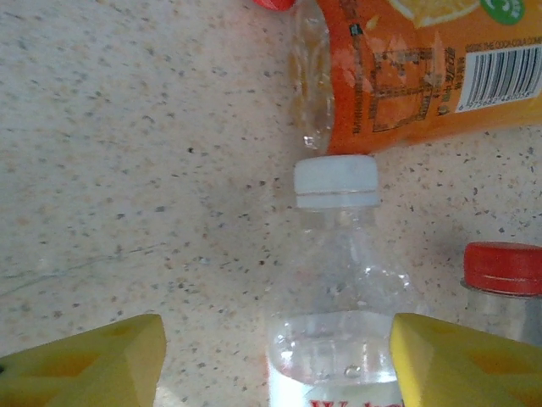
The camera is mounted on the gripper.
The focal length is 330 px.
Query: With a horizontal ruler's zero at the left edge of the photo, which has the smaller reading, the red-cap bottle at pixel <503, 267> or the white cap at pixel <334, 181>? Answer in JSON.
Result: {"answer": "the white cap"}
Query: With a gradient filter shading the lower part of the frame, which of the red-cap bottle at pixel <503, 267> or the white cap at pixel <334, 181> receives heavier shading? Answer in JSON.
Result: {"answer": "the red-cap bottle"}
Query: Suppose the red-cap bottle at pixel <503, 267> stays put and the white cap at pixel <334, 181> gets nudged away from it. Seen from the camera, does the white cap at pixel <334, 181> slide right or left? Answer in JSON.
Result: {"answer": "left"}
